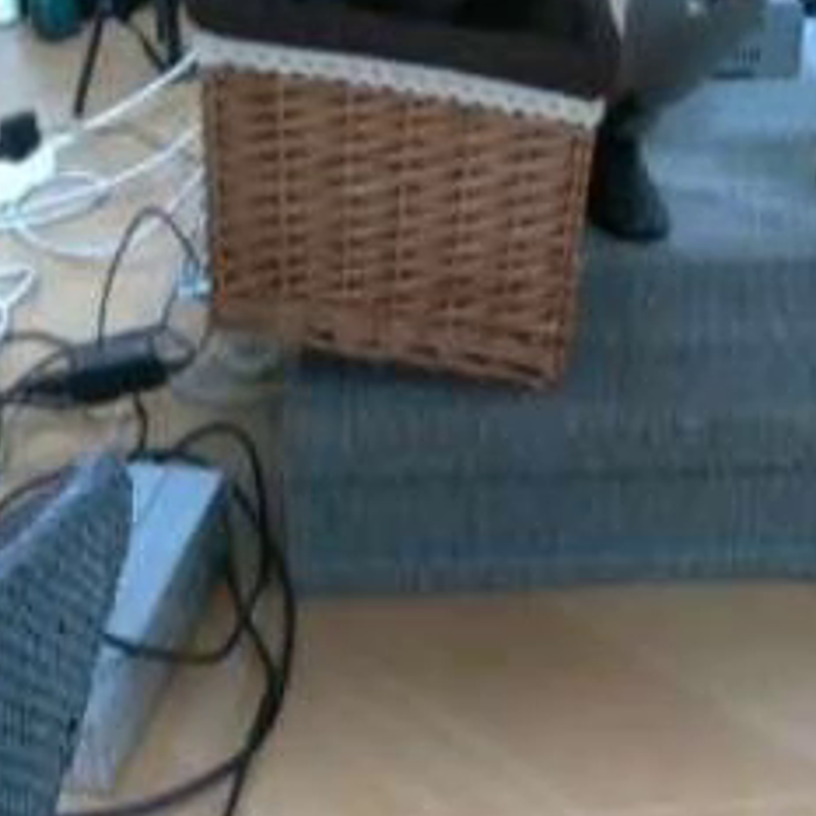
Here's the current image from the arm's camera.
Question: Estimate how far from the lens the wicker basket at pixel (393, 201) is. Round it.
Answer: roughly 0.86 meters

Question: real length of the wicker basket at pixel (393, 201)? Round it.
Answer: roughly 0.28 meters

